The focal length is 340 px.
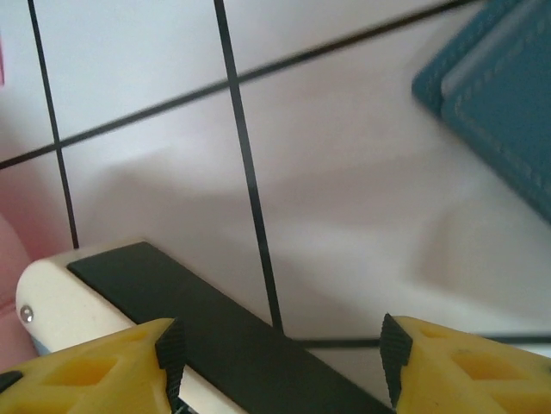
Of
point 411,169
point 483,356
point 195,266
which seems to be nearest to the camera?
point 483,356

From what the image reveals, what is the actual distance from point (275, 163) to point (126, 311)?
6.9cm

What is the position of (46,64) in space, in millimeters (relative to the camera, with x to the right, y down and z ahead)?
(-111, -71, 164)

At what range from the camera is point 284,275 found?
125 mm

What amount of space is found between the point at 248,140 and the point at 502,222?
87 millimetres

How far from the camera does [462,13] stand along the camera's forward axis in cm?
9.8

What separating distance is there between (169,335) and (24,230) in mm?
146

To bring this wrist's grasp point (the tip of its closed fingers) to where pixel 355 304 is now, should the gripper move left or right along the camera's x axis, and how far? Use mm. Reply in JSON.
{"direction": "right", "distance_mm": 26}

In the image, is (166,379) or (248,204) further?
(248,204)

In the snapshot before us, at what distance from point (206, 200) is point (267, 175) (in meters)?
0.028

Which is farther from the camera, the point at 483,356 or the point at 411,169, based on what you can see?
the point at 411,169

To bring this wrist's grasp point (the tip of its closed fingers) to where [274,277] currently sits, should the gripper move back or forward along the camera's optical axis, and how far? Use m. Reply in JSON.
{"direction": "forward", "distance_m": 0.034}

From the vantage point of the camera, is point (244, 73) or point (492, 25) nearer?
point (492, 25)

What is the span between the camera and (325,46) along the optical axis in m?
0.114

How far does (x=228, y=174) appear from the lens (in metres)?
0.131

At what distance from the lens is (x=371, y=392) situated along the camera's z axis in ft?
0.381

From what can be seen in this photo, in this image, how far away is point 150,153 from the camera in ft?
0.473

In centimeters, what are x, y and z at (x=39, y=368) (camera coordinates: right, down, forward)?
(-4.5, 3.0, 6.5)

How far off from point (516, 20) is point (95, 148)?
0.161 m

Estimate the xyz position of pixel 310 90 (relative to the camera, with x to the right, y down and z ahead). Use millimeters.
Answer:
(12, -41, 117)

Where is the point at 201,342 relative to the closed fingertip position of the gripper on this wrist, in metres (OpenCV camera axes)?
(-0.025, 0.007, 0.012)

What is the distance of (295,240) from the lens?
12.3 cm

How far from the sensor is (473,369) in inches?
2.76

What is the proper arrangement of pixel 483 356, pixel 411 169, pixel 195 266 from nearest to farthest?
1. pixel 483 356
2. pixel 411 169
3. pixel 195 266

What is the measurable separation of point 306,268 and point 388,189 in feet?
0.129

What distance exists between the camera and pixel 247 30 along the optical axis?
4.87 inches

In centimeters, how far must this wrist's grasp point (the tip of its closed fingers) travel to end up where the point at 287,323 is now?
3.4
